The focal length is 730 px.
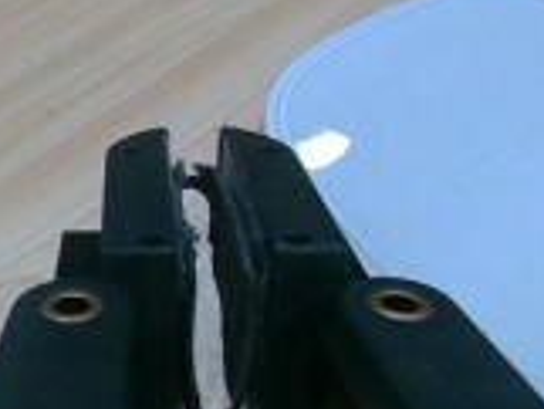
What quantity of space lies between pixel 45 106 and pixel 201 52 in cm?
6.8

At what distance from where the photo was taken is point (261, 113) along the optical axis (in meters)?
0.282

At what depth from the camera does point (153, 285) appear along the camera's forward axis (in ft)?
0.269

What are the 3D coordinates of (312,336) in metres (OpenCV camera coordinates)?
(0.004, 0.014, 0.082)

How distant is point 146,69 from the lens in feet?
0.952

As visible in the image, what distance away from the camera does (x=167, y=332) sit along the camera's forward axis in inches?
3.25

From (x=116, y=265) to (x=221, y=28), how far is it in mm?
240

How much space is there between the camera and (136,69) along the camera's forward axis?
29.0cm

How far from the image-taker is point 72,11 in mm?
306

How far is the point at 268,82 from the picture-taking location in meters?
0.291

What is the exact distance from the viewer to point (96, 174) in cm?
25.7

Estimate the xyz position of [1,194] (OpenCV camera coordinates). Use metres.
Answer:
(-0.096, -0.004, 0.247)

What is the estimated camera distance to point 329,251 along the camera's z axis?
0.082 metres

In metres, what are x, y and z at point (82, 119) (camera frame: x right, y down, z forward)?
(-0.072, -0.032, 0.271)
